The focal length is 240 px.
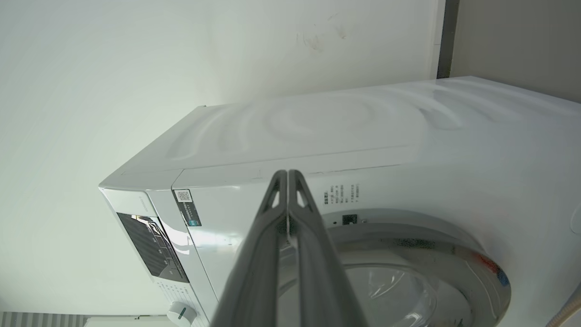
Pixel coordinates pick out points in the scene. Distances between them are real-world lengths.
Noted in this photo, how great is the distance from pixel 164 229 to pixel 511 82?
33.46 inches

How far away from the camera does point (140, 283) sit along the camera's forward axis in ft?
4.25

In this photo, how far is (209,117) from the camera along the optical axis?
65.2cm

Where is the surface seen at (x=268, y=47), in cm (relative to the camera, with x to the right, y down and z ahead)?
(-7.2, -38.4, 77.2)

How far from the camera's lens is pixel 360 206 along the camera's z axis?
32.8cm

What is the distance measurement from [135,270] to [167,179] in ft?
4.15

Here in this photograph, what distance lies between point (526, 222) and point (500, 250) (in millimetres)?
61

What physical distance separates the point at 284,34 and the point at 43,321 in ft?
7.96

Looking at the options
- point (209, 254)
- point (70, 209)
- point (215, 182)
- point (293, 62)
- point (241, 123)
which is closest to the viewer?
point (215, 182)

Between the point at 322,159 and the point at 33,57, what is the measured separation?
1.13 meters

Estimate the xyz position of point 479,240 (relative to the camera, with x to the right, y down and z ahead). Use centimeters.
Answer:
(29.0, 11.8, 36.0)

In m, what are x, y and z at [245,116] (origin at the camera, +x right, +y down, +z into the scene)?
(-0.119, -0.124, 0.610)

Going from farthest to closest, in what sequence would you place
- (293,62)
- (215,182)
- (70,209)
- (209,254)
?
(70,209) → (293,62) → (209,254) → (215,182)

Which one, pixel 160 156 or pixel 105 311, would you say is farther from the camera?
pixel 105 311

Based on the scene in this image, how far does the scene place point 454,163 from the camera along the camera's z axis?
11.79 inches

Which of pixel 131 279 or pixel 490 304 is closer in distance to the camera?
pixel 490 304

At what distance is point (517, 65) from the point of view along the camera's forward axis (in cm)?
56.8

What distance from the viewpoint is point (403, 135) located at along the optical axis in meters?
0.38

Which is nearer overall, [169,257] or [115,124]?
[169,257]

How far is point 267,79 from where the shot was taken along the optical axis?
0.82 metres

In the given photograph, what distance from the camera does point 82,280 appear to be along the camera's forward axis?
4.307 ft

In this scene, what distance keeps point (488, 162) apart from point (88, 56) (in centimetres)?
113.2

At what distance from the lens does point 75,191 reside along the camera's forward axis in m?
1.02
